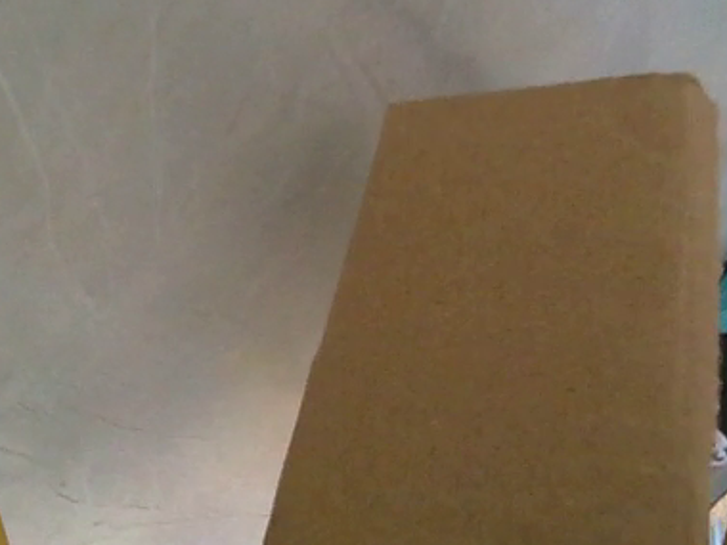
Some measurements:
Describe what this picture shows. A plain brown cardboard box is seen up close against a pale grey, lightly marked surface, with a few partly visible items at the right edge.
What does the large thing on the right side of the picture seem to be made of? It seems to be made of brown cardboard.
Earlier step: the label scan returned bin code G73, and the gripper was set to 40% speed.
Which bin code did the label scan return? G73
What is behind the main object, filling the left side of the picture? a plain greyish surface with faint creases or marks
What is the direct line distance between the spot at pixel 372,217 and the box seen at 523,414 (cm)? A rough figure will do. 4 cm.
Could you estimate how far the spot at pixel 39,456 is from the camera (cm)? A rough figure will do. 15 cm.
